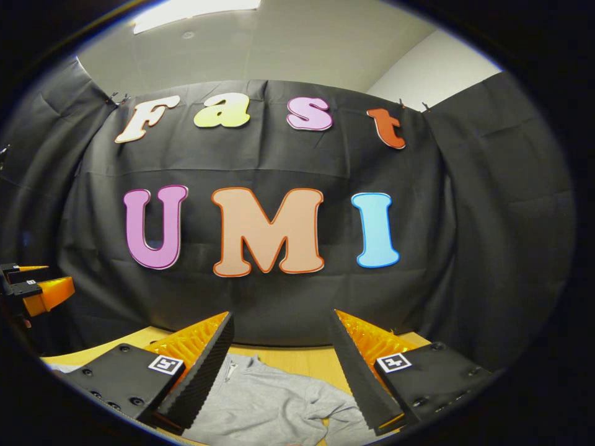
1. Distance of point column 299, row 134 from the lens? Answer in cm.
79.9 cm.
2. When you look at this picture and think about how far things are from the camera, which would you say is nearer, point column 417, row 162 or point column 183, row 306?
Point column 183, row 306.
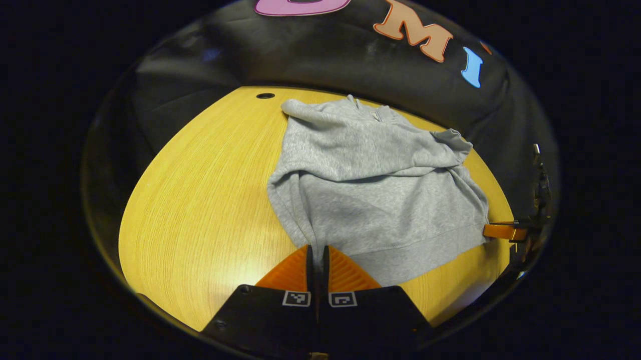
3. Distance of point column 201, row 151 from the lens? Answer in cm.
20.1 cm.
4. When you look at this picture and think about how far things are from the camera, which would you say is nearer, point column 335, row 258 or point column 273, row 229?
Point column 335, row 258.
